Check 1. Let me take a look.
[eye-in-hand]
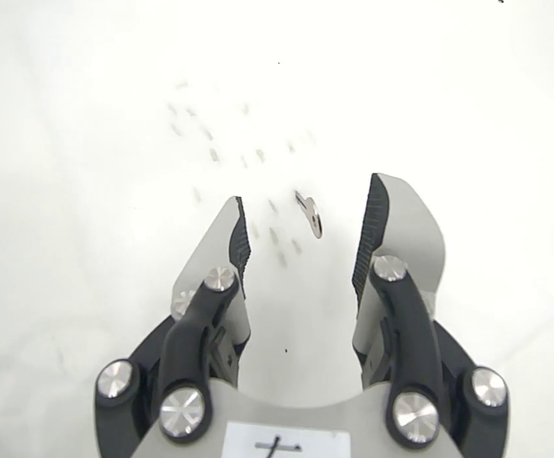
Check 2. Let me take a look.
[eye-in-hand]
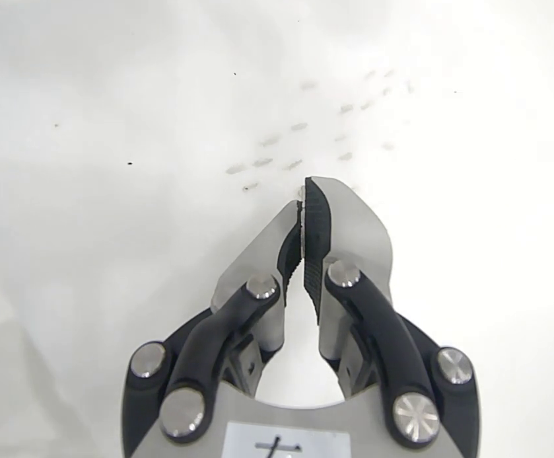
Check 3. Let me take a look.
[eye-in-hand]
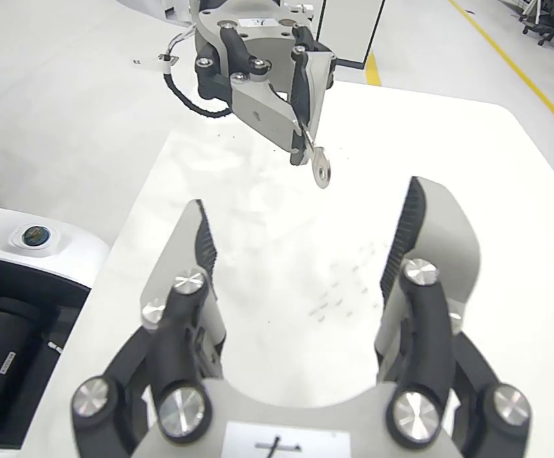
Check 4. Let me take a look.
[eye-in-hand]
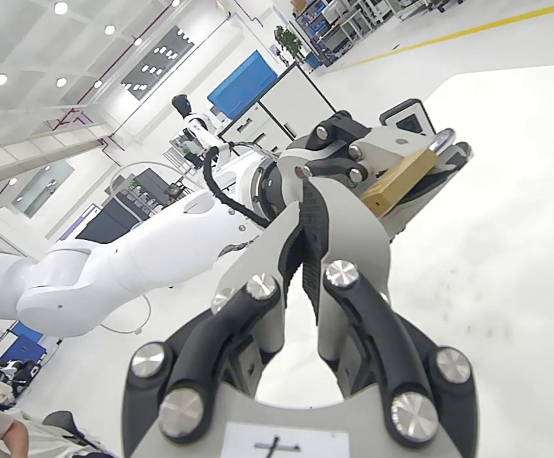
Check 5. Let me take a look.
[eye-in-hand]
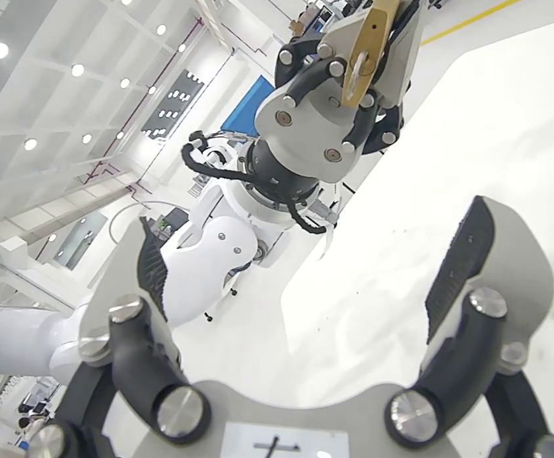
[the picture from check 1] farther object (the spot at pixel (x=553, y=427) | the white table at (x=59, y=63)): The white table at (x=59, y=63)
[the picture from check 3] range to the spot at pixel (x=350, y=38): 2068 mm
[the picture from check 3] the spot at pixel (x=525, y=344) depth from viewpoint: 290 mm
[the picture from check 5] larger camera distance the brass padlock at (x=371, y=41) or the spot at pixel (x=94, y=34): The spot at pixel (x=94, y=34)
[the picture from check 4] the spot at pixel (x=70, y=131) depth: 6299 mm
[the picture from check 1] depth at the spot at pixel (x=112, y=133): 451 mm
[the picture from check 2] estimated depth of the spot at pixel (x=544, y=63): 607 mm
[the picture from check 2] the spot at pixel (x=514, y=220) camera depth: 598 mm
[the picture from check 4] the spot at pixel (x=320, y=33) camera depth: 5603 mm
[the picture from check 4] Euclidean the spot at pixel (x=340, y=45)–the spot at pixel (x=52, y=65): 5375 mm
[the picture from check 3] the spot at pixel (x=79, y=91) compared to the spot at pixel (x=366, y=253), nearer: The spot at pixel (x=366, y=253)
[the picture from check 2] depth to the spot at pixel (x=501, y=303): 602 mm
